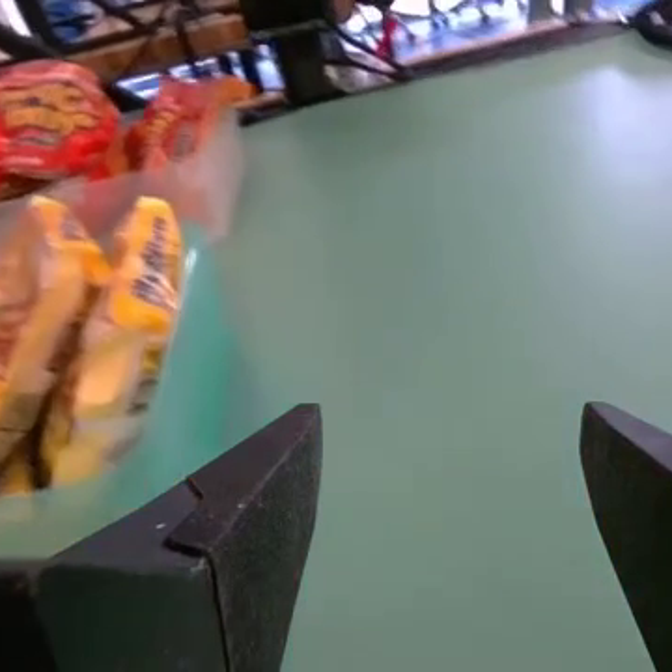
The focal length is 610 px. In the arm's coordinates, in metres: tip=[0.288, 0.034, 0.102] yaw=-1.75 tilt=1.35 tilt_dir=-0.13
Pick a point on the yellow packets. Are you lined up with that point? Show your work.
Yellow packets: at (38, 355)
Going straight down, the gripper lands: below the picture
Offset right in the picture: about -0.164 m
Offset up in the picture: about 0.110 m
Picture right, in the arm's axes = (cos(yaw), sin(yaw)) = (cos(-1.75), sin(-1.75)) = (-0.178, -0.984)
Picture up, in the arm's axes = (-sin(yaw), cos(yaw)) = (0.984, -0.178)
Move = offset right * picture right + offset up * picture up = -0.164 * (-0.178, -0.984) + 0.110 * (0.984, -0.178) = (0.137, 0.142) m
Target = tip + move = (0.288, 0.034) + (0.137, 0.142) = (0.425, 0.176) m
Length of the move = sqrt(0.137^2 + 0.142^2) = 0.197 m
Lined up (within 0.02 m)? 0.197 >= 0.02, so no
